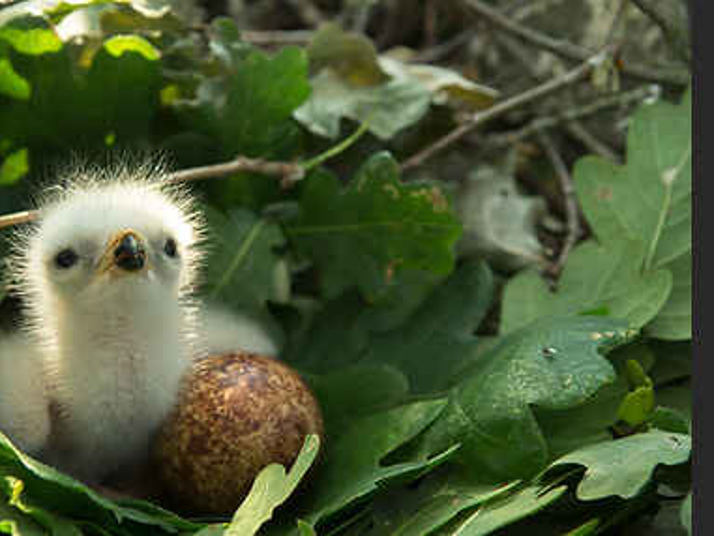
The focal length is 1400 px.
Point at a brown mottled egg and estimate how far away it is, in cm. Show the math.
Pixel: (231, 430)
Opposite edges: (167, 491), (293, 372)
Apparent size = √((293 - 167)² + (491 - 372)²) = 173 px
Real size ≈ 5.3 cm
Distance from the camera = focal length × real size / apparent size = 1400 × 5.3 / 173 = 42.9 cm
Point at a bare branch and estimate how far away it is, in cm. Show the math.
Pixel: (510, 105)
Opposite edges: (401, 163), (613, 51)
Apparent size = √((613 - 401)² + (163 - 51)²) = 240 px
Real size ≈ 9.2 cm
Distance from the camera = focal length × real size / apparent size = 1400 × 9.2 / 240 = 53.7 cm
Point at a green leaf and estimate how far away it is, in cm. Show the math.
Pixel: (649, 201)
Opposite edges: (639, 107), (666, 338)
Apparent size = √((666 - 639)² + (338 - 107)²) = 233 px
Real size ≈ 8.0 cm
Distance from the camera = focal length × real size / apparent size = 1400 × 8.0 / 233 = 48.1 cm
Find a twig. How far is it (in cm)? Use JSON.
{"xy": [27, 216], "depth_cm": 43.4}
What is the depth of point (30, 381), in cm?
44.1
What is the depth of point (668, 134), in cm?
48.5
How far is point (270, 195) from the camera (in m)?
0.507
